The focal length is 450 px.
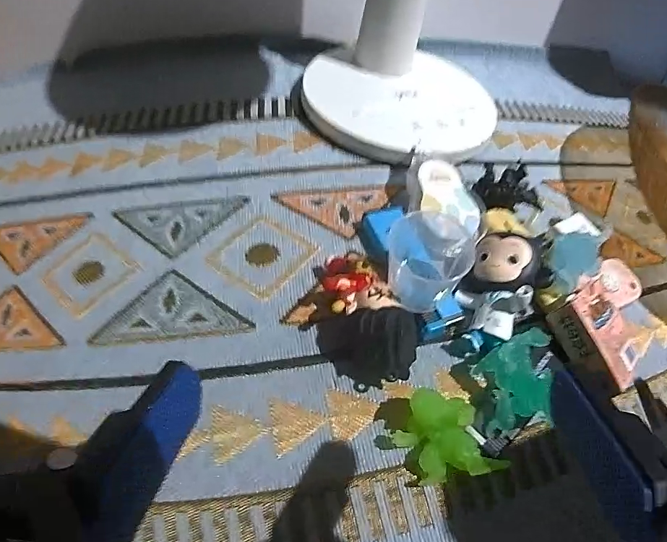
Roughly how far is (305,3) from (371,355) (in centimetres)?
31.8

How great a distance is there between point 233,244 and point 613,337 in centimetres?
20.9

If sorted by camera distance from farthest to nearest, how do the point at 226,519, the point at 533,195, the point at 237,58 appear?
the point at 237,58, the point at 533,195, the point at 226,519

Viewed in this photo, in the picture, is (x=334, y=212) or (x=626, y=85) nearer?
(x=334, y=212)

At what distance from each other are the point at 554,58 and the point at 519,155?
0.205 metres

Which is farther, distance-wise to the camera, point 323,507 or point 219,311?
point 219,311

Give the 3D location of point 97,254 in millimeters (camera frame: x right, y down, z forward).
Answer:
(-134, -7, 227)

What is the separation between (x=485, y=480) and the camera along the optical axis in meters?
0.177

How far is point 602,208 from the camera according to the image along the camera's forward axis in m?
0.297

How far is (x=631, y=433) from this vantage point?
0.073m

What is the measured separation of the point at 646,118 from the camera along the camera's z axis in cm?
31.3

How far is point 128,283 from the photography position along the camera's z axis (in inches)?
8.62

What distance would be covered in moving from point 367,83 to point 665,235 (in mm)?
259

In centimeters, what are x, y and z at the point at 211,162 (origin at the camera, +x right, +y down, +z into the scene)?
(-8.1, -6.9, 27.8)

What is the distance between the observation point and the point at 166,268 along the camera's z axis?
0.745 feet

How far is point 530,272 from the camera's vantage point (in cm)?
20.8

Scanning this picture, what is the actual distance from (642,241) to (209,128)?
33.6 cm

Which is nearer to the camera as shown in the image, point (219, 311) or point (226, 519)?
point (226, 519)

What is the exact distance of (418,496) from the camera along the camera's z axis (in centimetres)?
17.2

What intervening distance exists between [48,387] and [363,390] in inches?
6.07

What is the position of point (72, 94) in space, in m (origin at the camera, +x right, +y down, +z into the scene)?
(-0.227, -0.145, 0.311)

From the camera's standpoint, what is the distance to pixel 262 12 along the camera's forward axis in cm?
34.5

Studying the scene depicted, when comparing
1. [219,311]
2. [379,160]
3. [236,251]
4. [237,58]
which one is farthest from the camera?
[237,58]
